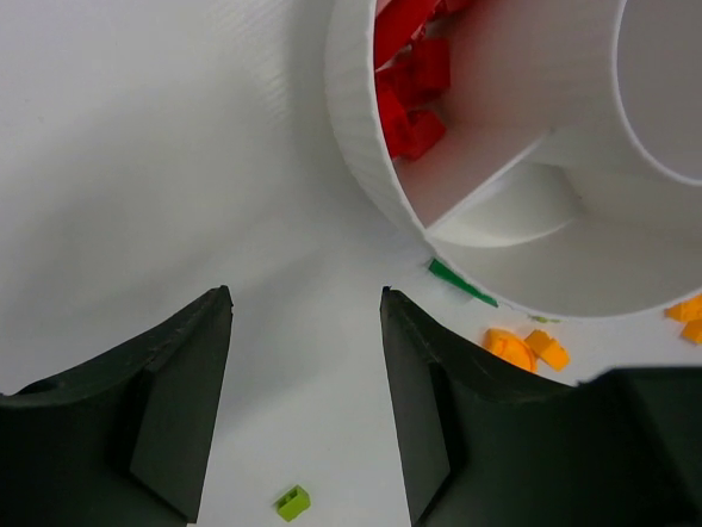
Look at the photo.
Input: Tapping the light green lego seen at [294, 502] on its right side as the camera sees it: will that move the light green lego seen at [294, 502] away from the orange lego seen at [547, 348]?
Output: yes
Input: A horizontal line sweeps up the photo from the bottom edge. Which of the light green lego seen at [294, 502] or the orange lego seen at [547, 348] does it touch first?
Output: the light green lego
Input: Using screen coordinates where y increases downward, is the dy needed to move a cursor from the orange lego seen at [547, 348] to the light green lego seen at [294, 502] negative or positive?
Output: positive
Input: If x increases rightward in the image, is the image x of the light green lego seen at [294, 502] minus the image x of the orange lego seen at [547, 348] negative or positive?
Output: negative
